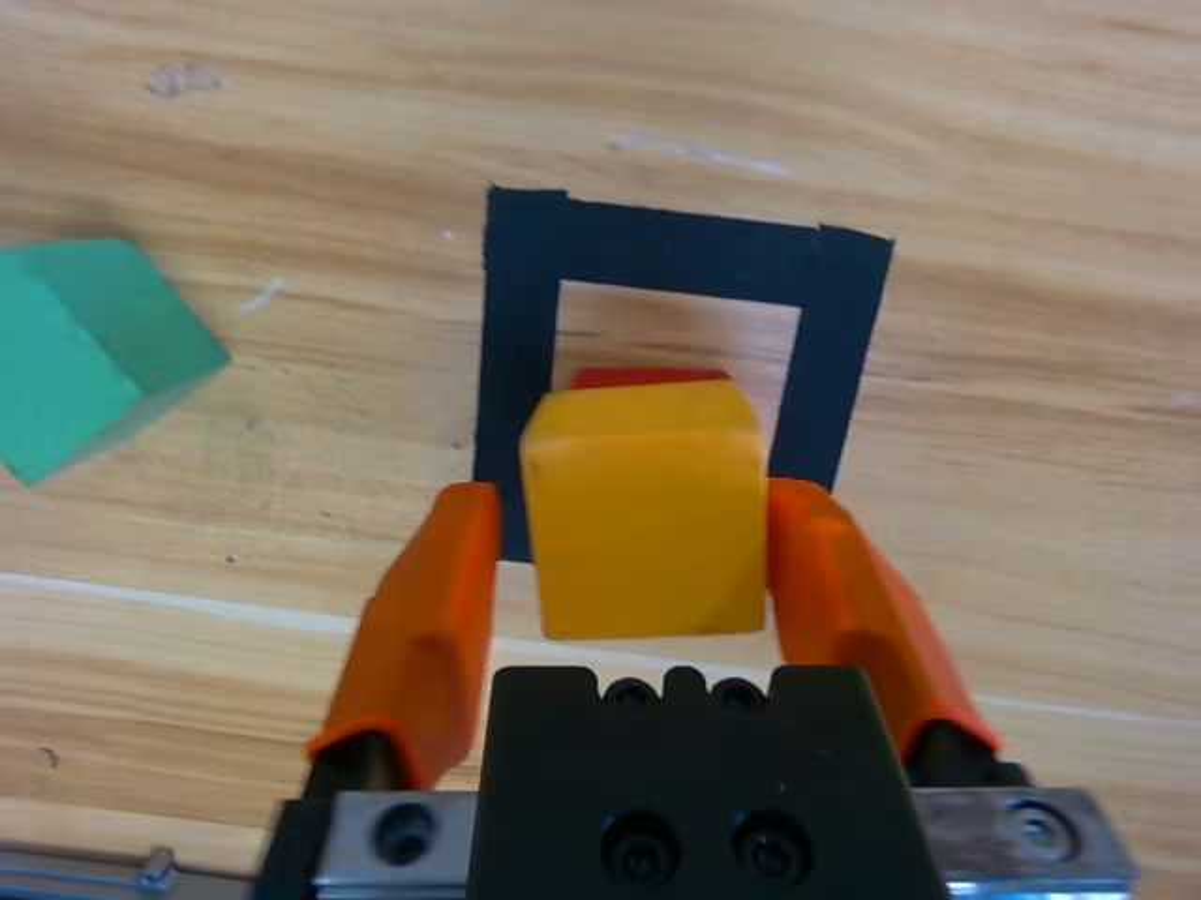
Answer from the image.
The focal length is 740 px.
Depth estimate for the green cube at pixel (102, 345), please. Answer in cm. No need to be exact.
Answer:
16cm
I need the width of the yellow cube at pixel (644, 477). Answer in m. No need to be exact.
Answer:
0.04m
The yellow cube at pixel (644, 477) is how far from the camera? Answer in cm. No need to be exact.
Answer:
12cm
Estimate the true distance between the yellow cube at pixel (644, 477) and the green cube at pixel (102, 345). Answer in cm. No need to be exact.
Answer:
13cm
